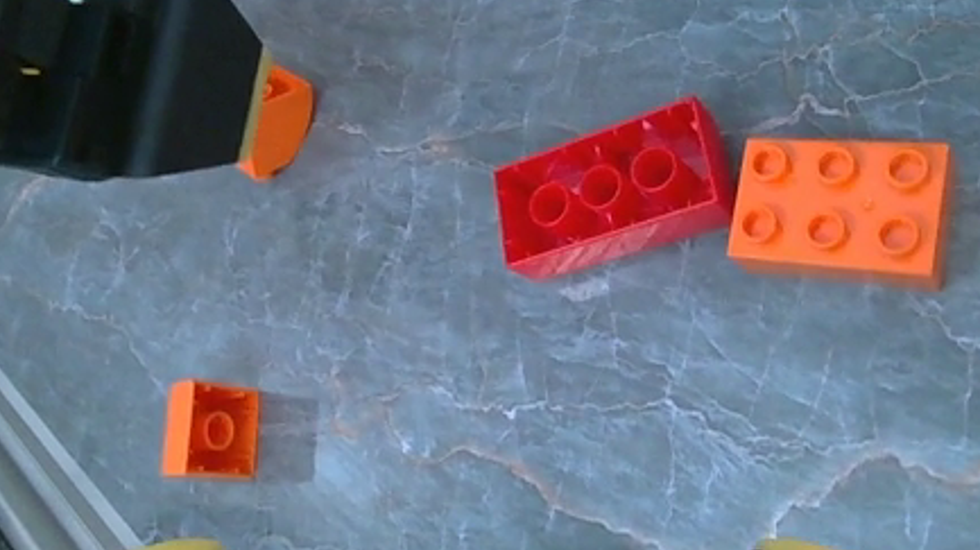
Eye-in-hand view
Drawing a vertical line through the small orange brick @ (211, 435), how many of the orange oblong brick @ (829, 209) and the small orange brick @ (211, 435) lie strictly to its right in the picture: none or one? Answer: one
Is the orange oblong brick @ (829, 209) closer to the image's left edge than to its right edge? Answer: no
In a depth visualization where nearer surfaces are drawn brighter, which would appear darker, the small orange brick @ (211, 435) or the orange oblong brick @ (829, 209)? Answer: the small orange brick
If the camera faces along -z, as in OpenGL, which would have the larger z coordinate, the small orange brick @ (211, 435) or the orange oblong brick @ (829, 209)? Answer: the orange oblong brick
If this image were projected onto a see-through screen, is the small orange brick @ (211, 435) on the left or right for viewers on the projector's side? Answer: left
